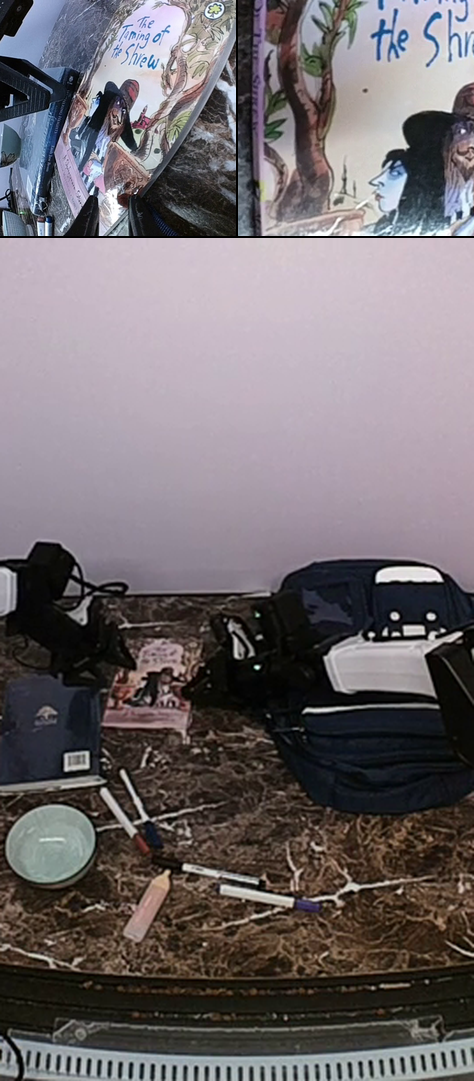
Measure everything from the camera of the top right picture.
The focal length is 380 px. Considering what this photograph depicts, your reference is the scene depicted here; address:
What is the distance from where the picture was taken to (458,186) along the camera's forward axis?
0.503 feet

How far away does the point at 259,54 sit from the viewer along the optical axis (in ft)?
0.316

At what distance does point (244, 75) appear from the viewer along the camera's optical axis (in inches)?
3.88

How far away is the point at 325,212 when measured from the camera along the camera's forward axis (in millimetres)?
120

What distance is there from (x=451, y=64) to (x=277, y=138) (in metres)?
0.068

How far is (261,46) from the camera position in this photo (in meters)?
0.096

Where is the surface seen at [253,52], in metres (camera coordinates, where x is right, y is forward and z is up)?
(-0.027, 0.097, 0.017)

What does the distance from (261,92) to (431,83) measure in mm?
60

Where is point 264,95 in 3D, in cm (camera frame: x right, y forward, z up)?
(-2.5, 9.9, 0.6)

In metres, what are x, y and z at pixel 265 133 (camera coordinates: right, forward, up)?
(-0.025, 0.102, -0.004)

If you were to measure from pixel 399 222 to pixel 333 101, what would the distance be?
58 mm

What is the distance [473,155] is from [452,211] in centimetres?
2.6

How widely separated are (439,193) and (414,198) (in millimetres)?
14

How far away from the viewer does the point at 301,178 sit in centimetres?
11.2

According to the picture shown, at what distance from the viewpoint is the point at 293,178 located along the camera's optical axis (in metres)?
0.111

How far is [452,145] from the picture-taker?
144mm

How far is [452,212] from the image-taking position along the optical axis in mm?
156
